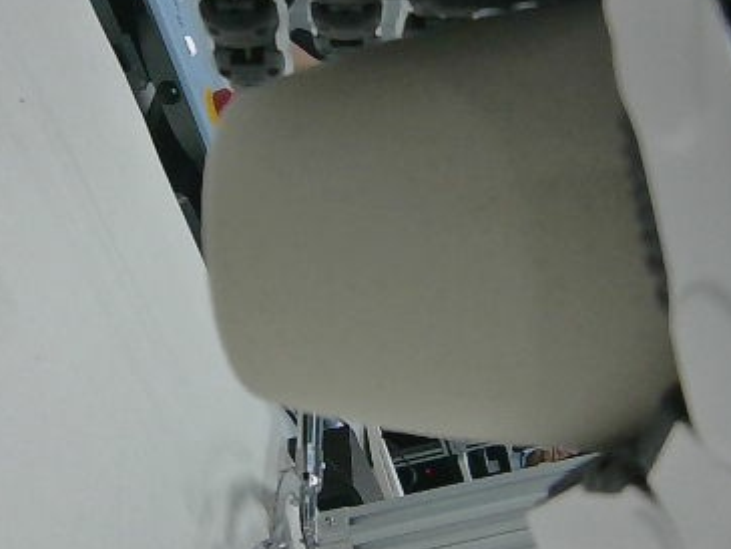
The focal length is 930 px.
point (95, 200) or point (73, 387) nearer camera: point (73, 387)
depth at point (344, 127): 11 centimeters
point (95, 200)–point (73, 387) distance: 11 centimeters
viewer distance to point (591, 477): 11 centimeters
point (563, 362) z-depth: 10 centimeters
